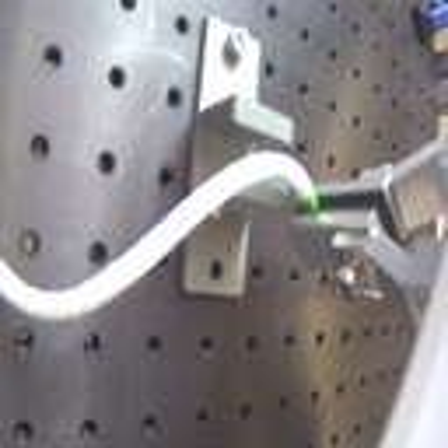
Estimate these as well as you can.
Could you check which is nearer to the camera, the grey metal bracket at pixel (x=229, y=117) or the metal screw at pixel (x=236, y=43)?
the grey metal bracket
